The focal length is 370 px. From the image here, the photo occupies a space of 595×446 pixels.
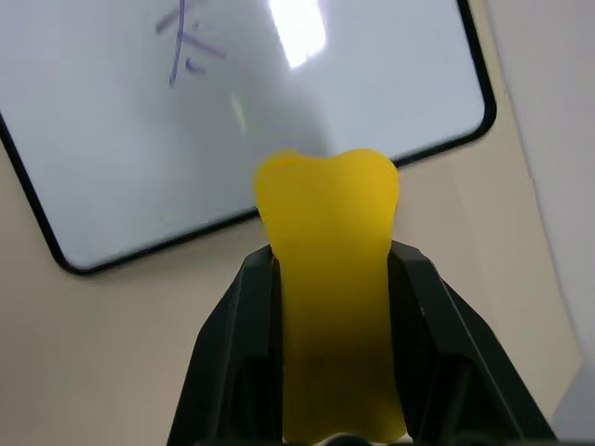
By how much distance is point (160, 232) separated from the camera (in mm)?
163

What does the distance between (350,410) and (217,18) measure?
0.469ft

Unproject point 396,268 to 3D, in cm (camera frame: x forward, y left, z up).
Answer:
(7.9, -2.2, -1.0)

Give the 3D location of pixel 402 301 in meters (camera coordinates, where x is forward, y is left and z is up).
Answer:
(0.075, -0.022, -0.016)

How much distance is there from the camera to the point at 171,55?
14.5 centimetres

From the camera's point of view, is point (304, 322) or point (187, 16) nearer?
point (304, 322)

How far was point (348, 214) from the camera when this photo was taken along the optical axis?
86 mm

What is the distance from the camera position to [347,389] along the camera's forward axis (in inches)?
3.17

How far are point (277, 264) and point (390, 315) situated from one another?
28 mm

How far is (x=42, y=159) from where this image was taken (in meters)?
0.152

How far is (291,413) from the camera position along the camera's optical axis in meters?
0.080

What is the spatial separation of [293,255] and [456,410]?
0.043 metres

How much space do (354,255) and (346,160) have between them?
23 mm

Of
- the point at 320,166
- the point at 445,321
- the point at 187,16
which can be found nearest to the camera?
the point at 445,321

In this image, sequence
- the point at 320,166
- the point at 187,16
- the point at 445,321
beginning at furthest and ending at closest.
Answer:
the point at 187,16, the point at 320,166, the point at 445,321

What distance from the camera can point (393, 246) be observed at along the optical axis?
3.43 inches

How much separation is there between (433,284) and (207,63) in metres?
0.123

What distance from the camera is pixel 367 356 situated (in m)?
0.081

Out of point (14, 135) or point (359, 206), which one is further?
point (14, 135)

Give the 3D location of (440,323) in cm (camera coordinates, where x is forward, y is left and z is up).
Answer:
(6.4, -2.6, -1.8)

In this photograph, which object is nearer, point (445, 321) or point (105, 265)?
point (445, 321)

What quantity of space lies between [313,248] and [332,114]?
8.7 cm

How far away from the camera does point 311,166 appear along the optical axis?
0.289ft
